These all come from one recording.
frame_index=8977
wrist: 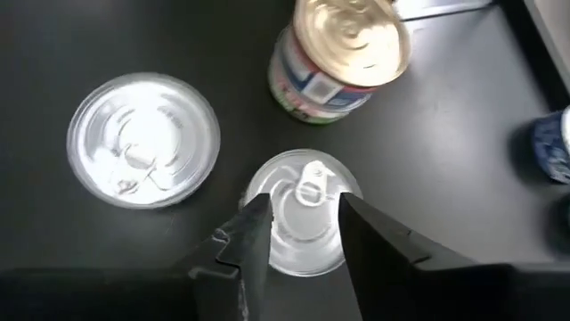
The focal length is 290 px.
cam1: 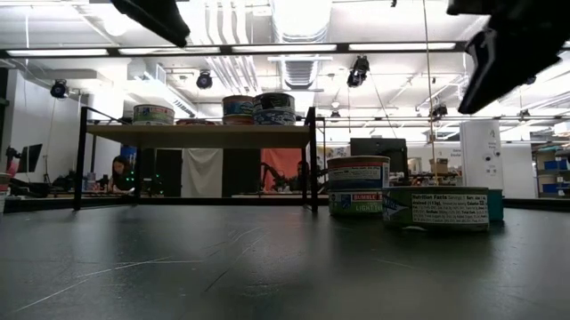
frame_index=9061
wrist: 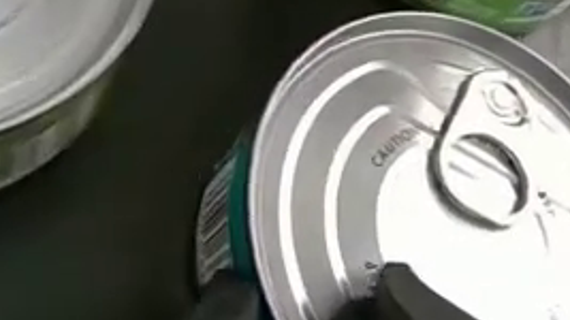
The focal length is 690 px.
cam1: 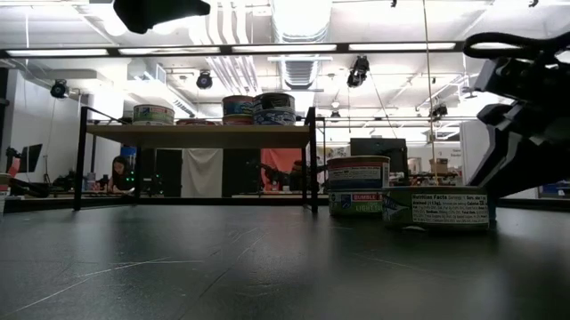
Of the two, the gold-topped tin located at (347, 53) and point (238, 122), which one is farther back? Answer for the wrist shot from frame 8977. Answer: As for the gold-topped tin located at (347, 53) and point (238, 122), the farther away is point (238, 122).
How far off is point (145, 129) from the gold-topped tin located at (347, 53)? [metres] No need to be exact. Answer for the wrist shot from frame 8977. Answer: Measured in 3D, the distance from the gold-topped tin located at (347, 53) to point (145, 129) is 0.14 m.
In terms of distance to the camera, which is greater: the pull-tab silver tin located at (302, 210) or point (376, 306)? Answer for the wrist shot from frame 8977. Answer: Looking at the pull-tab silver tin located at (302, 210) and point (376, 306), the one further back is the pull-tab silver tin located at (302, 210).
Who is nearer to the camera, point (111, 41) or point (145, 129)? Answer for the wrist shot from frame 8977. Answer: Between point (111, 41) and point (145, 129), the one more in the foreground is point (145, 129).
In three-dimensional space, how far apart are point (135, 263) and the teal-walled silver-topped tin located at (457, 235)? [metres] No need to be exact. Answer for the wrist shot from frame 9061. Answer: From point (135, 263) to the teal-walled silver-topped tin located at (457, 235) it is 0.05 m.
